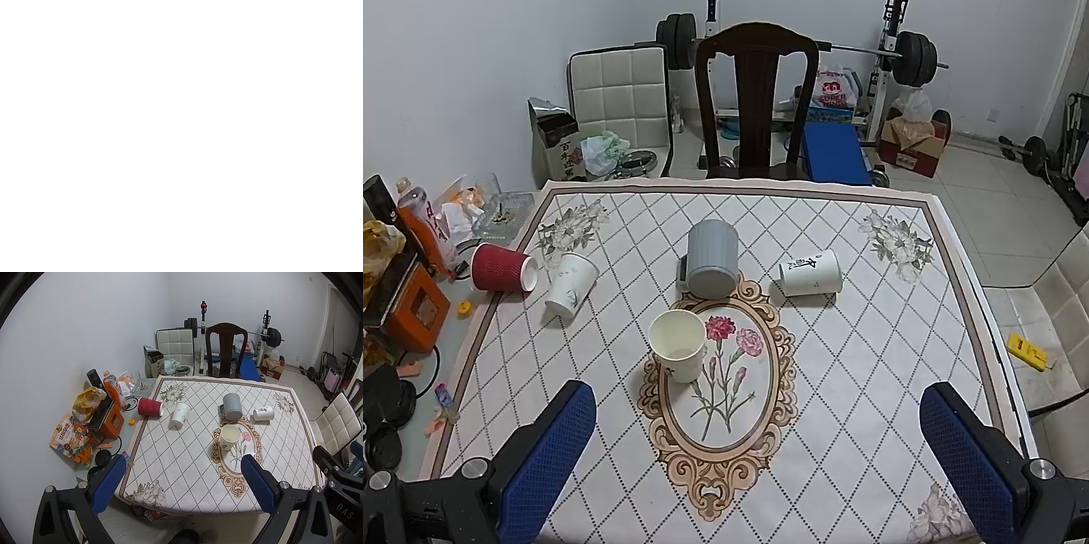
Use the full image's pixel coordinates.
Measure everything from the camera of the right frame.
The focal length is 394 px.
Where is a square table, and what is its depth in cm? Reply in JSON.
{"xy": [886, 413], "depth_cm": 49.4}
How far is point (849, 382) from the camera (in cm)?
52.6
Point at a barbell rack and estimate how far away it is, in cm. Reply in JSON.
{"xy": [886, 51], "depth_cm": 180.9}
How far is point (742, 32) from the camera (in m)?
1.110
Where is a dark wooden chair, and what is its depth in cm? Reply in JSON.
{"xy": [756, 94], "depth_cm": 124.0}
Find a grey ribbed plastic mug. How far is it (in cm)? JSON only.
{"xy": [713, 258], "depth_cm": 56.8}
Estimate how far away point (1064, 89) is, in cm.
200.9
